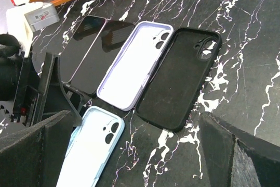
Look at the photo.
If I wanted my jaws lined up with the black case at (180, 77), how far would I slide sideways (centimetres)?
Probably 5.7 cm to the right.
What's the camera's distance to the black case at (180, 77) (centimetres)?
Depth: 31.4 cm.
